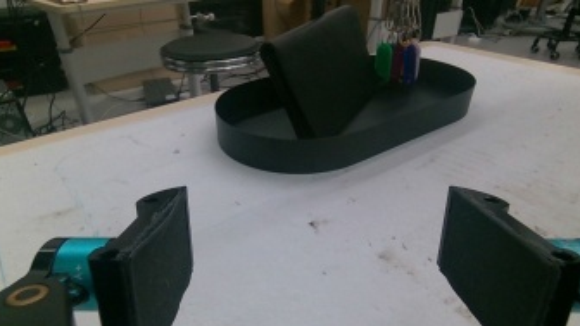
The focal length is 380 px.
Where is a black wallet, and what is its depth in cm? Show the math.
Pixel: (323, 73)
Edges: (304, 25), (349, 122)
Size in the image = √((349 − 304)² + (122 − 25)²) = 107 px
Real size ≈ 9.9 cm
Depth = focal length × real size ÷ size in the image = 380 × 9.9 ÷ 107 = 35.2 cm
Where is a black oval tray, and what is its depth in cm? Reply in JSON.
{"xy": [332, 156], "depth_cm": 29.7}
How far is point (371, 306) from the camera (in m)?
0.195
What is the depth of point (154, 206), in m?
0.095
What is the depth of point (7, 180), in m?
0.304
